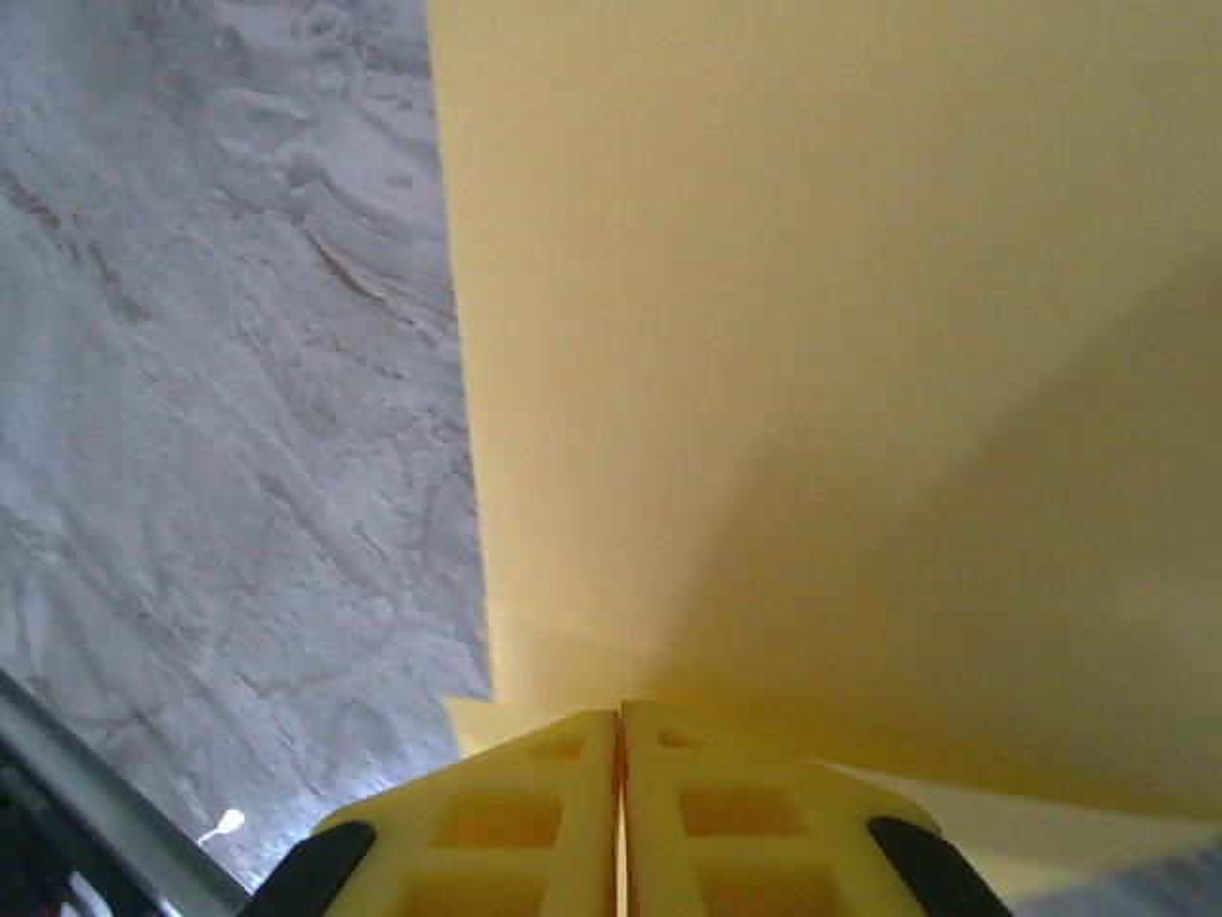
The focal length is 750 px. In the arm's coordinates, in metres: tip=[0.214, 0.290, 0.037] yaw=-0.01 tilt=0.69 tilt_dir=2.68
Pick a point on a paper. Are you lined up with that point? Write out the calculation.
Paper: at (837, 287)
Where the gripper would land if it went straight down: (703, 682)
Offset right in the picture: about 0.019 m
Offset up in the picture: about 0.055 m
Picture right, in the arm's axes = (cos(yaw), sin(yaw)) = (cos(-0.01), sin(-0.01)) = (1.000, -0.010)
Picture up, in the arm's axes = (-sin(yaw), cos(yaw)) = (0.010, 1.000)
Move = offset right * picture right + offset up * picture up = 0.019 * (1.000, -0.010) + 0.055 * (0.010, 1.000) = (0.020, 0.055) m
Goal = tip + move = (0.214, 0.290) + (0.020, 0.055) = (0.234, 0.345) m
Length of the move = sqrt(0.020^2 + 0.055^2) = 0.059 m
Lined up (within 0.02 m)? 0.059 >= 0.02, so no
